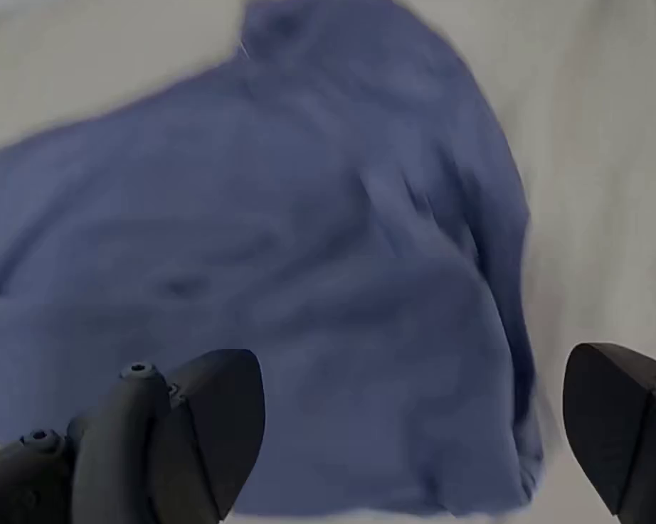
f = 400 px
Which is the far one, the point at [607, 432] or the point at [103, 20]? Use a full sentence.
=> Of the point at [607, 432] and the point at [103, 20], the one sitting further away is the point at [103, 20].
Which is the far one, the point at [392, 503] or the point at [121, 2]? Use a full sentence.
=> Of the point at [392, 503] and the point at [121, 2], the one sitting further away is the point at [121, 2].
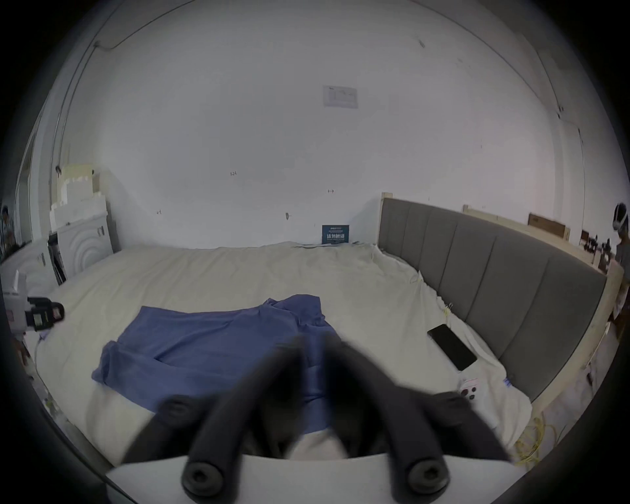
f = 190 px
Which is the far one, the point at [432, 376] or the point at [215, 274]? Use a full sentence.
=> Of the point at [432, 376] and the point at [215, 274], the one sitting further away is the point at [215, 274].
Which is the far one, the point at [305, 237] or the point at [406, 331]? Use a full sentence.
=> Of the point at [305, 237] and the point at [406, 331], the one sitting further away is the point at [305, 237].
